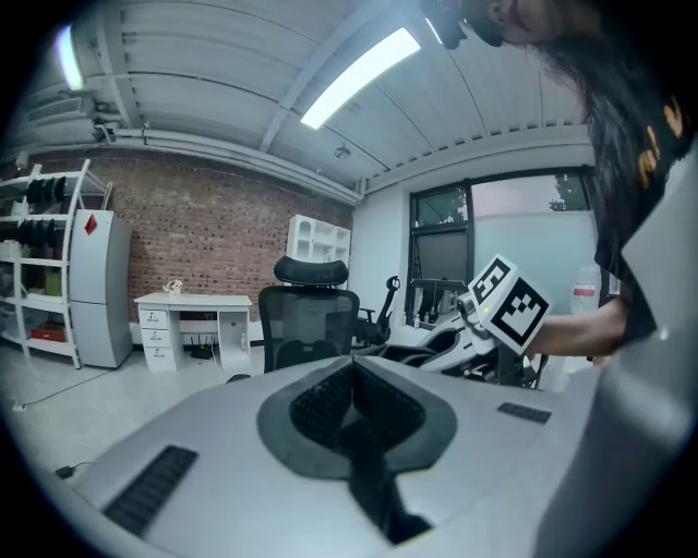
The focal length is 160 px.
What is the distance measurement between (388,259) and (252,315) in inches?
84.13

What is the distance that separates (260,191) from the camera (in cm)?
199.0

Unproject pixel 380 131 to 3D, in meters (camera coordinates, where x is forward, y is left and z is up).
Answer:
(1.560, -0.361, 1.742)

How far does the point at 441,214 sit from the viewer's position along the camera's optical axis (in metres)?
2.17

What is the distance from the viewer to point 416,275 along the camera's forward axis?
8.087 feet

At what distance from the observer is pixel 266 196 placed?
2062mm

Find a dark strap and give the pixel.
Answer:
[365, 458]

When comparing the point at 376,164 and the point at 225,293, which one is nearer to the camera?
the point at 225,293

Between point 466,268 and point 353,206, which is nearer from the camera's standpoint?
point 466,268

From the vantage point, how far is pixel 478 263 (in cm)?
176.1

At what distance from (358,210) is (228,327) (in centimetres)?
280.4

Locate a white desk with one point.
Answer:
(191, 322)

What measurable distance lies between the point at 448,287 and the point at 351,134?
2334 mm

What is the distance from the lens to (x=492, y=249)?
5.369ft

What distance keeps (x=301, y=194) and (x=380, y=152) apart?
4.411ft

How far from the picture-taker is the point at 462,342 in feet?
0.53

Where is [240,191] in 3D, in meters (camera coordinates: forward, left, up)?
(1.818, 1.461, 1.156)

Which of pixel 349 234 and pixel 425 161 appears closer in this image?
pixel 425 161

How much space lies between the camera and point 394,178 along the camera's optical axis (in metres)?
2.28
